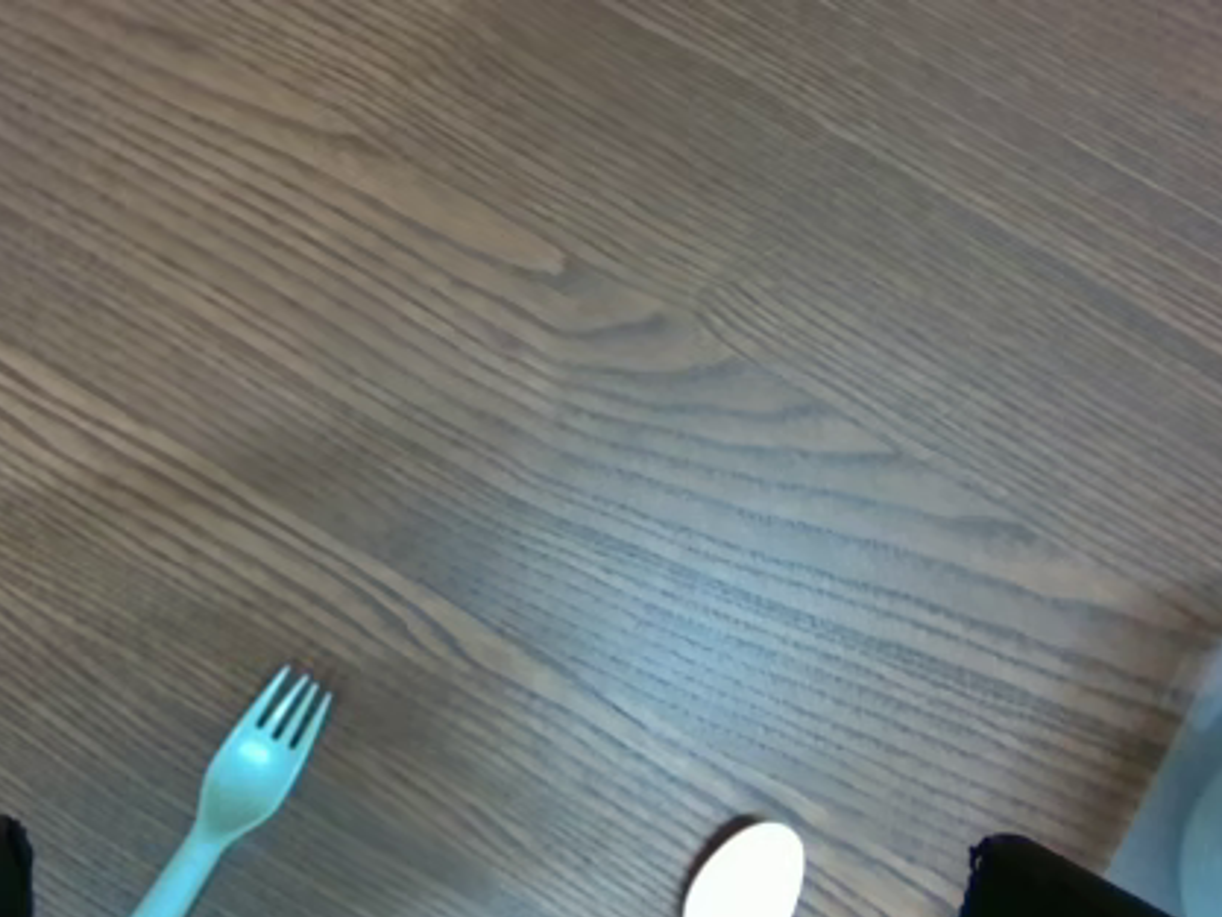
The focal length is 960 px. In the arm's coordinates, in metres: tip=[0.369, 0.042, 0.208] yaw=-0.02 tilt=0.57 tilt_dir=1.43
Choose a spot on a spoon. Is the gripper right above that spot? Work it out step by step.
Spoon: at (745, 889)
Going straight down, the gripper lands at: (449, 707)
Gap right in the image ≈ 0.095 m
Gap up in the image ≈ -0.057 m
Image right, in the arm's axes = (cos(yaw), sin(yaw)) = (cos(-0.02), sin(-0.02)) = (1.000, -0.020)
Image up, in the arm's axes = (-sin(yaw), cos(yaw)) = (0.020, 1.000)
Move = gap right · image right + gap up · image up = 0.095 · (1.000, -0.020) + (-0.057) · (0.020, 1.000) = (0.094, -0.059) m
Target = tip + move = (0.369, 0.042) + (0.094, -0.059) = (0.463, -0.017) m
Distance to move = √(0.094² + (-0.059)²) = 0.111 m
Lined up (within 0.02 m)? 0.111 ≥ 0.02, so no
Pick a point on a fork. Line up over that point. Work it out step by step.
Fork: at (262, 757)
Going straight down, the gripper lands at: (449, 707)
Gap right in the image ≈ -0.059 m
Gap up in the image ≈ -0.015 m
Image right, in the arm's axes = (cos(yaw), sin(yaw)) = (cos(-0.02), sin(-0.02)) = (1.000, -0.020)
Image up, in the arm's axes = (-sin(yaw), cos(yaw)) = (0.020, 1.000)
Move = gap right · image right + gap up · image up = -0.059 · (1.000, -0.020) + (-0.015) · (0.020, 1.000) = (-0.059, -0.014) m
Target = tip + move = (0.369, 0.042) + (-0.059, -0.014) = (0.310, 0.028) m
Distance to move = √((-0.059)² + (-0.014)²) = 0.061 m
Lined up already (within 0.02 m)? 0.061 ≥ 0.02, so no
